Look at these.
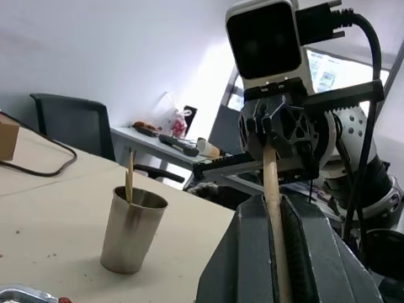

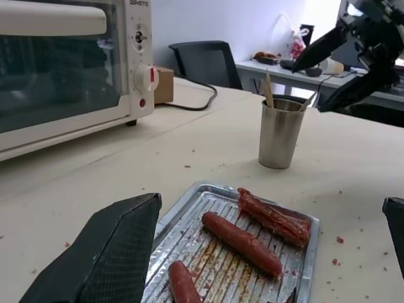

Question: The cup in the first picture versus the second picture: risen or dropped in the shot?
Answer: dropped

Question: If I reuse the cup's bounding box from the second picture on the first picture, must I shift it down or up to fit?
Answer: down

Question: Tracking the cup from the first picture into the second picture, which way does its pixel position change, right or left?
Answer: right

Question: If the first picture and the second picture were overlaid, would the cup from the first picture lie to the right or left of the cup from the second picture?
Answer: left

